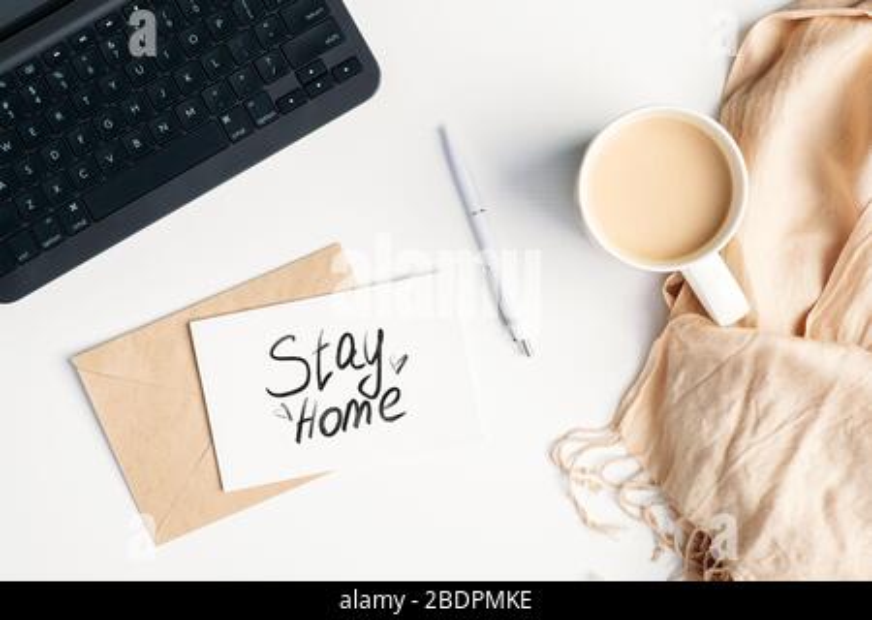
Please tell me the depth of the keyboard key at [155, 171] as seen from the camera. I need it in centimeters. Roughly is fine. Looks like 81 centimeters.
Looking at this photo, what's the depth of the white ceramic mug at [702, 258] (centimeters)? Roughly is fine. Depth: 80 centimeters.
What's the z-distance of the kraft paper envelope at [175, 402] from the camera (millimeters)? The depth is 859 millimeters.
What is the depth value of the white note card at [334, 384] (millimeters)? I'd say 860 millimeters.
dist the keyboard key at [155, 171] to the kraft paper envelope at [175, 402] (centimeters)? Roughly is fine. Around 14 centimeters.
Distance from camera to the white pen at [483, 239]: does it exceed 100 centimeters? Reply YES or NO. NO
